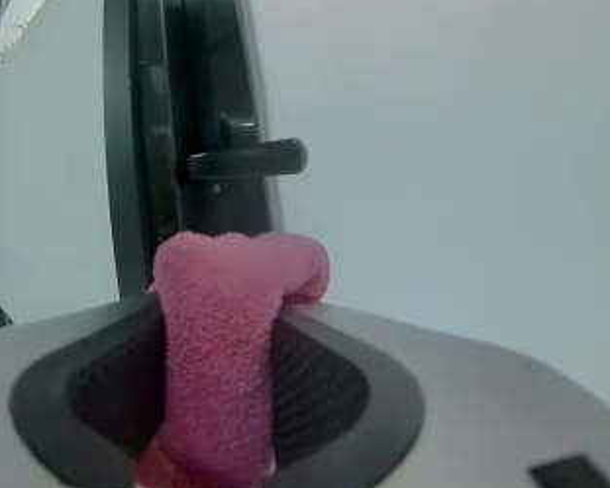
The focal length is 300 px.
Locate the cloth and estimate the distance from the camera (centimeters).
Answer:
(222,363), 9.7 centimeters

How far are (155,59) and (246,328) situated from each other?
0.283 meters

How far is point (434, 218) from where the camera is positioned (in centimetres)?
25.3

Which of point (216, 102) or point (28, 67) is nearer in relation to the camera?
point (216, 102)

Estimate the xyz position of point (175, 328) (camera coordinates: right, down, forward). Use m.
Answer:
(-0.039, 0.029, 0.093)

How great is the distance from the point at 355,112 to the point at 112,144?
25.9 cm

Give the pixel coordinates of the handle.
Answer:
(252, 163)

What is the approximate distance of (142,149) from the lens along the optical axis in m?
0.264

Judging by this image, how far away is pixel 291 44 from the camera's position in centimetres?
24.1

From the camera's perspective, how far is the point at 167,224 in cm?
28.0

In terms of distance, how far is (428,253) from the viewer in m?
0.262

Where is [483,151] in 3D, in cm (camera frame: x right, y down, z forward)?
(14.4, -6.3, 22.6)

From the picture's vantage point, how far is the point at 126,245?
29.2 centimetres

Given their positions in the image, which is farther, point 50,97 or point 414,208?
point 50,97

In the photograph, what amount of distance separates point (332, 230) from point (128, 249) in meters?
0.213

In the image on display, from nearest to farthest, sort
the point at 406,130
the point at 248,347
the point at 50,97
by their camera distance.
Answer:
1. the point at 248,347
2. the point at 406,130
3. the point at 50,97

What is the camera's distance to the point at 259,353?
102 millimetres

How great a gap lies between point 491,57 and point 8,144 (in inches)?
52.87

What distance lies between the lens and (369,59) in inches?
9.00
